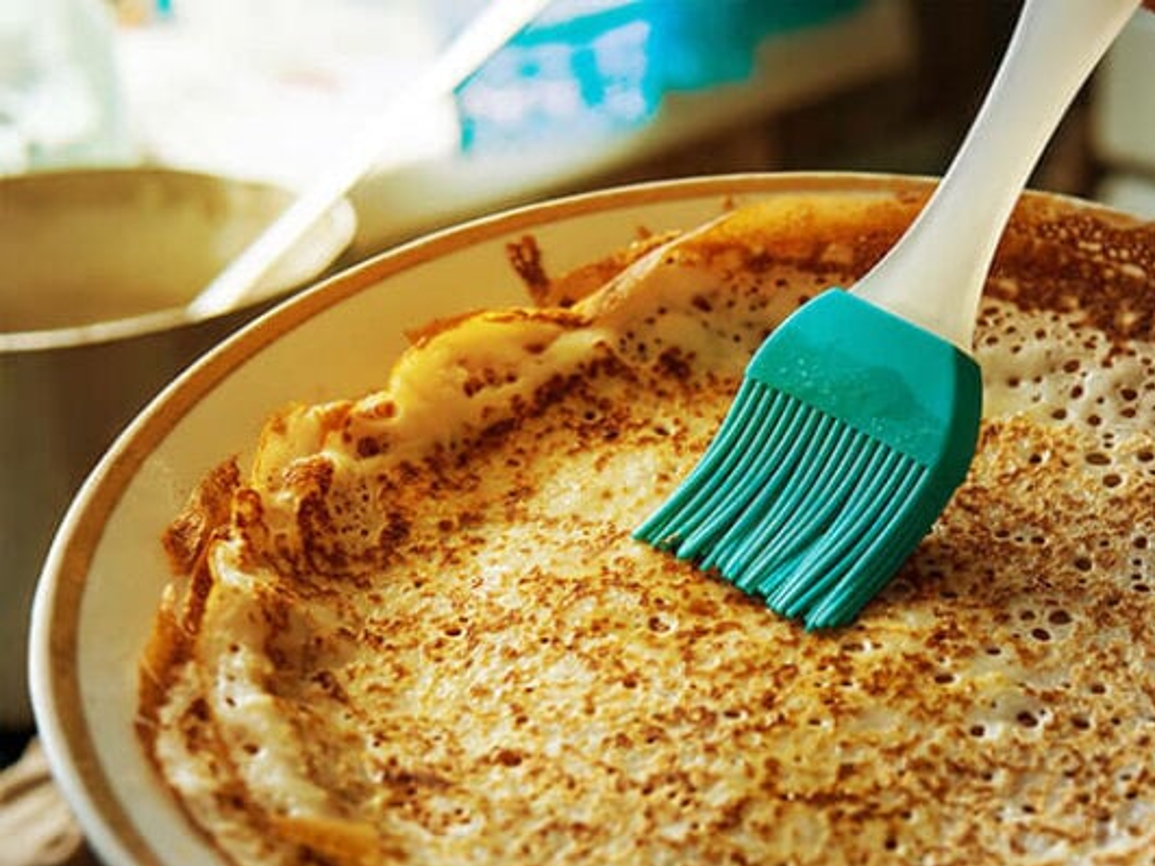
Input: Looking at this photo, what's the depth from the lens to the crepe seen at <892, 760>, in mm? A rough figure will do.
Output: ~419 millimetres
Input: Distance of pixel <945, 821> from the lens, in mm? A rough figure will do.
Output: ~410 millimetres
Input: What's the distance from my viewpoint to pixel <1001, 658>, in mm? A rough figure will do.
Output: ~440 millimetres
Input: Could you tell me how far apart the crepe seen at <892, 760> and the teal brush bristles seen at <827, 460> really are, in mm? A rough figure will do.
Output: ~61 millimetres
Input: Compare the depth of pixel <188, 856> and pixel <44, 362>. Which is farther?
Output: pixel <44, 362>
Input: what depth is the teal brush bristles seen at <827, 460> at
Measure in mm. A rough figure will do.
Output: ~459 millimetres
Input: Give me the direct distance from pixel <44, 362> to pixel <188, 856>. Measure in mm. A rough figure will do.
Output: ~108 millimetres
